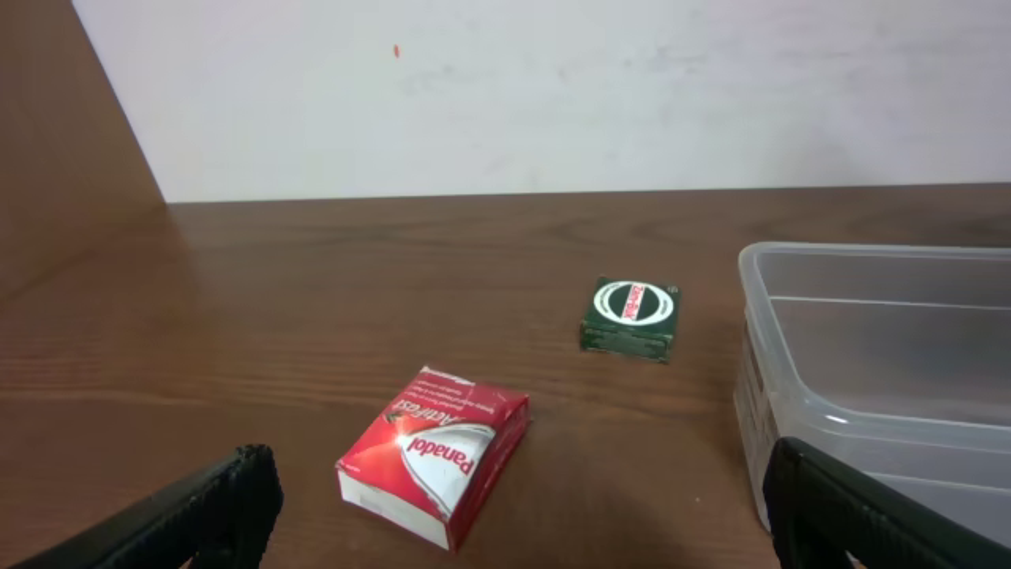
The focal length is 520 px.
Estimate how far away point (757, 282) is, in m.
0.268
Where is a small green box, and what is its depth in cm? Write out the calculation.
Location: (629, 321)
Opposite edges: (587, 311), (675, 325)
Apparent span = √((675 − 587)² + (325 − 311)²) = 89 px
Physical span ≈ 6.0 cm
Depth = focal length × physical span ÷ apparent span = 520 × 6.0 ÷ 89 = 35.1 cm
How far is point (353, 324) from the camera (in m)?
0.422
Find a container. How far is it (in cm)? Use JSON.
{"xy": [875, 376], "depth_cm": 32.1}
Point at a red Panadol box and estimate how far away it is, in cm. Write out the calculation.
Location: (419, 468)
Opposite edges: (390, 518), (468, 381)
Apparent span = √((468 − 390)² + (518 − 381)²) = 158 px
Physical span ≈ 8.2 cm
Depth = focal length × physical span ÷ apparent span = 520 × 8.2 ÷ 158 = 27.0 cm
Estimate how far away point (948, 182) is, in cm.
55.3
